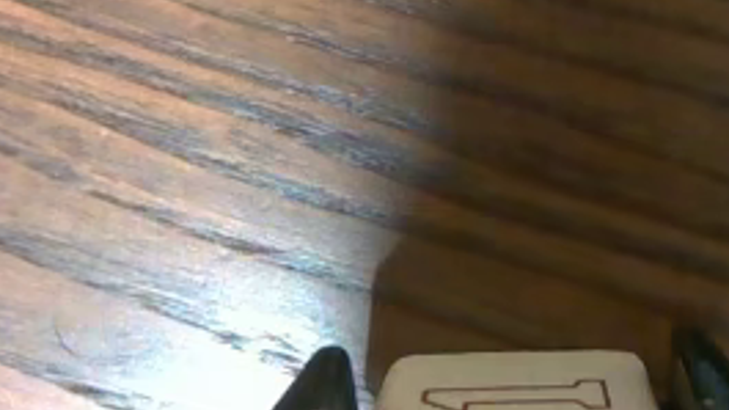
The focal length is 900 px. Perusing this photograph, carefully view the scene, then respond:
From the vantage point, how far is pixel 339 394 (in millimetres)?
87

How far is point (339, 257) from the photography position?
4.23 inches

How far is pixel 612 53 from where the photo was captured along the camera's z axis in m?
0.10

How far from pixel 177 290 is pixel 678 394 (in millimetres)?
59

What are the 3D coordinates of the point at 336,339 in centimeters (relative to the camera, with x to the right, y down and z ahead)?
(-0.3, 1.6, 10.9)

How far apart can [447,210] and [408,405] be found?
0.074 feet

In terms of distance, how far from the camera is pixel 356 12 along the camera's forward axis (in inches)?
4.01

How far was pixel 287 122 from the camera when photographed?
10.6 cm

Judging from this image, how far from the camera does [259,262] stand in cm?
11.0

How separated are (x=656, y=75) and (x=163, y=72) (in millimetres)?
57

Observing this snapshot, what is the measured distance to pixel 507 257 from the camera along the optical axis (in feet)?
0.34

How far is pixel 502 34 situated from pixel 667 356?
0.04 meters

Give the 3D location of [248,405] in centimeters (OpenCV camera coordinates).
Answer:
(-1.3, 2.4, 11.3)

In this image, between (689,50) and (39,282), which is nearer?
(689,50)

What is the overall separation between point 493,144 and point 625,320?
0.03 meters

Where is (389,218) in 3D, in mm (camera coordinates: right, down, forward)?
(3, 1, 106)

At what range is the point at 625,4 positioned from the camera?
96 millimetres

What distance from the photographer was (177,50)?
10.7 cm

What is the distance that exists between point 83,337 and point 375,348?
0.04 metres
